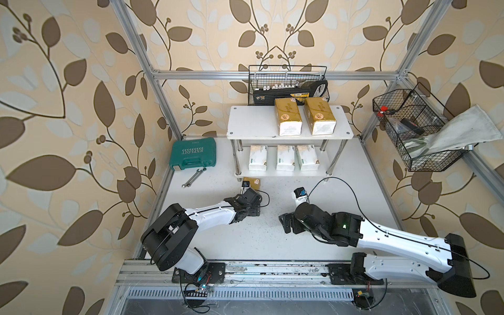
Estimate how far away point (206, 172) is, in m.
1.071
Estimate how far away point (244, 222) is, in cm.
89.2
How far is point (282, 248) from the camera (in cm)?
82.1
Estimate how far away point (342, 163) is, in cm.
109.1
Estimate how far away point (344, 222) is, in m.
0.518
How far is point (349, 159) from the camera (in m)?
1.117
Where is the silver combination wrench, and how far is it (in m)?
(187, 184), 1.011 m
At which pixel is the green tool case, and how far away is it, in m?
(200, 152), 1.088 m
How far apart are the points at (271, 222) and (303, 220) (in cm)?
37.5
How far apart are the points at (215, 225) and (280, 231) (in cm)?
39.3
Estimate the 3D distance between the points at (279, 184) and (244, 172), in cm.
19.6
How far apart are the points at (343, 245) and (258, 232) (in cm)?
43.5
